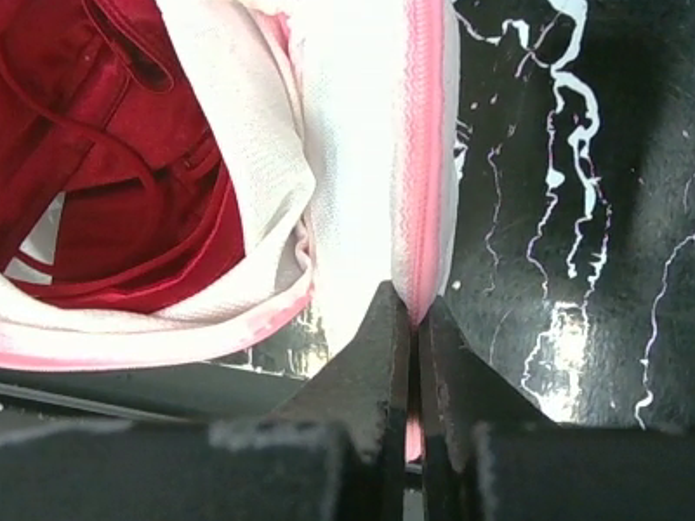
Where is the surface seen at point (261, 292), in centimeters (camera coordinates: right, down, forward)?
(-2.8, 1.1, 23.6)

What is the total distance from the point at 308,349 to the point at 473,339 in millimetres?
75

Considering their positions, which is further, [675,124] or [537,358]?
[537,358]

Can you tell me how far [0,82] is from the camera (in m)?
0.238

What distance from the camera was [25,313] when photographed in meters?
0.231

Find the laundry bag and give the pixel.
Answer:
(365, 59)

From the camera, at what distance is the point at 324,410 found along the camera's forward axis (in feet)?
0.269

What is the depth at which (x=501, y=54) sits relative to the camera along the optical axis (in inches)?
10.16

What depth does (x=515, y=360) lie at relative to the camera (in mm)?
283

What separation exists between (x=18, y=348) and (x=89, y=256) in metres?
0.043

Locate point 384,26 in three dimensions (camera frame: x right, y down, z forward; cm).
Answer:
(0.7, -4.4, 12.5)

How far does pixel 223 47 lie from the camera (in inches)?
8.66

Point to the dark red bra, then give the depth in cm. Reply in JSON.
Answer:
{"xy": [52, 127], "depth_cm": 25.2}

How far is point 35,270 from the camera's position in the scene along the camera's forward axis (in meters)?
0.258

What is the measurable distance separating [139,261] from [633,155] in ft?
0.617

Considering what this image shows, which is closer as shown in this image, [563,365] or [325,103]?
[325,103]

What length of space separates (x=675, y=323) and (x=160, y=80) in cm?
21.7

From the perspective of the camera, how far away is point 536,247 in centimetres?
27.0

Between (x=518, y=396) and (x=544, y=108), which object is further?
(x=544, y=108)
